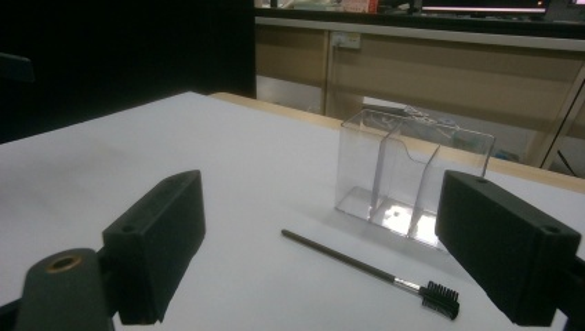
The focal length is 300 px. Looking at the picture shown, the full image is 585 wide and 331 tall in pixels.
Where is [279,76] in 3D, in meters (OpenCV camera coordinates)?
(-0.082, -0.610, 2.023)

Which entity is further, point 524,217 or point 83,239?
point 83,239

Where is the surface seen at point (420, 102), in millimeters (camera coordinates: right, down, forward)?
(696, -347, 1617)

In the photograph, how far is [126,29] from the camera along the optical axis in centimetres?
103.3

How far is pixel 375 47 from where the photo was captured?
1609 mm

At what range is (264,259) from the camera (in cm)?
27.6

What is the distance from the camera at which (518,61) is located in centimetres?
129.5

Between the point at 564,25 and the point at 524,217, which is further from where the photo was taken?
the point at 564,25

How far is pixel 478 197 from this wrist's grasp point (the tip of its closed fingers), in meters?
0.052

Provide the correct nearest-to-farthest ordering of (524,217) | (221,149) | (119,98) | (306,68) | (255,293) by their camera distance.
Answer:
(524,217) < (255,293) < (221,149) < (119,98) < (306,68)

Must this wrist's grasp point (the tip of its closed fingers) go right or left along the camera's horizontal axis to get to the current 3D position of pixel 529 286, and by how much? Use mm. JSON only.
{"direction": "right", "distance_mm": 43}

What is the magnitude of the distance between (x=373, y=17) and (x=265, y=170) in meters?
0.964

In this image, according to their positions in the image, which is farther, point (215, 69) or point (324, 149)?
point (215, 69)

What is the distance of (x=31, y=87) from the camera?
830 millimetres

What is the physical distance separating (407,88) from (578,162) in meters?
0.886

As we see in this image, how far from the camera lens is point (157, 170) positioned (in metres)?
0.409

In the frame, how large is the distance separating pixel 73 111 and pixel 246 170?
0.833 m

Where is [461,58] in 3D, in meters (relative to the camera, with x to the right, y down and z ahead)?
(0.807, -0.514, 1.412)

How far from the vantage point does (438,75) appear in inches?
59.20

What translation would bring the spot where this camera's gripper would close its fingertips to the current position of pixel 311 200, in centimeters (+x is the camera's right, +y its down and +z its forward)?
(1.4, 3.2, 24.1)

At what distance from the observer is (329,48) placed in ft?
5.644

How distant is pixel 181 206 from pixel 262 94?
9.247 ft

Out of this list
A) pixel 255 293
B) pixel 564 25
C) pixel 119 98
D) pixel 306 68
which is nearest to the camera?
pixel 255 293

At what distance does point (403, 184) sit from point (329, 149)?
7.95 inches

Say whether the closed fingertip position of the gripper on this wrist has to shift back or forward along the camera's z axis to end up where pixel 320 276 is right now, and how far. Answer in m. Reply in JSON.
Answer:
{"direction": "forward", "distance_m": 0.148}

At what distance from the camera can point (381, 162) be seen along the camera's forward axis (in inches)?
10.99

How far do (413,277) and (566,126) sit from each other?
4.971ft
